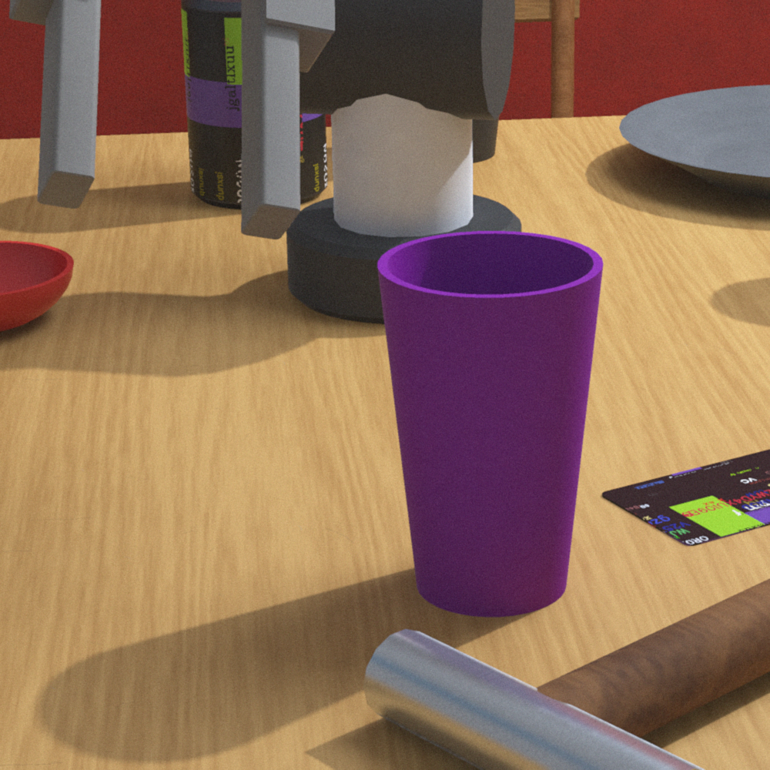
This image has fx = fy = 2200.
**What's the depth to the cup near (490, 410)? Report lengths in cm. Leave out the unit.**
67.4

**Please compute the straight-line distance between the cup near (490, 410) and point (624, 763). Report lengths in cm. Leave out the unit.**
14.1

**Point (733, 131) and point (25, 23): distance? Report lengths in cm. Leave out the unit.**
206.8

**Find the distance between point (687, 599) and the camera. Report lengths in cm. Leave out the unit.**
71.6

